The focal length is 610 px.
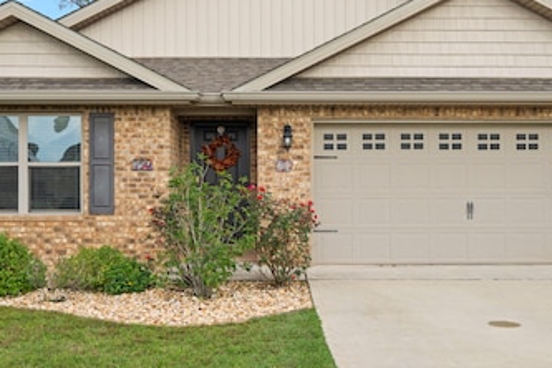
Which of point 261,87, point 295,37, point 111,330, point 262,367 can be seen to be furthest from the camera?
point 295,37

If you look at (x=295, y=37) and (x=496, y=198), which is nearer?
(x=496, y=198)

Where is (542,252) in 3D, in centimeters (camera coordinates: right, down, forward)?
(439, 113, 1006)

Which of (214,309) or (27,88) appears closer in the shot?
(214,309)

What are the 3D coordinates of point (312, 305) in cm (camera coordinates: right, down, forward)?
(43, 143, 722)

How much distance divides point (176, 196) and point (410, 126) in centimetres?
416

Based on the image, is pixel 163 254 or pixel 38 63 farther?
pixel 38 63

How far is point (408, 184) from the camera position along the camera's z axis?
394 inches

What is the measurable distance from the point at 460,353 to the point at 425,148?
511 cm

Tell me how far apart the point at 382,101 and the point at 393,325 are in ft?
13.7

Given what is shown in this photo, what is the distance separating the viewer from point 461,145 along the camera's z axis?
32.8 feet

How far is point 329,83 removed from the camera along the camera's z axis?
9.65 m

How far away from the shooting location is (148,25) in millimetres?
12307

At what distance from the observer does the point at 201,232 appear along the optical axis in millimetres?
7713

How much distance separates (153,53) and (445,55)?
18.7 ft

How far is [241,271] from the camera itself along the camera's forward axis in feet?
31.4

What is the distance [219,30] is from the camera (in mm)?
12294

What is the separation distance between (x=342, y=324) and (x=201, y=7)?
8077mm

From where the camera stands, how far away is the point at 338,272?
935cm

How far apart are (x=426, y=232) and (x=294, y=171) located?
7.93ft

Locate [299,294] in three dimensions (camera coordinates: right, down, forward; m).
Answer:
(0.30, 1.41, 7.87)

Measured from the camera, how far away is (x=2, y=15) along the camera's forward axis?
938cm

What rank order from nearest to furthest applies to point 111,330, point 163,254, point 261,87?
point 111,330
point 163,254
point 261,87
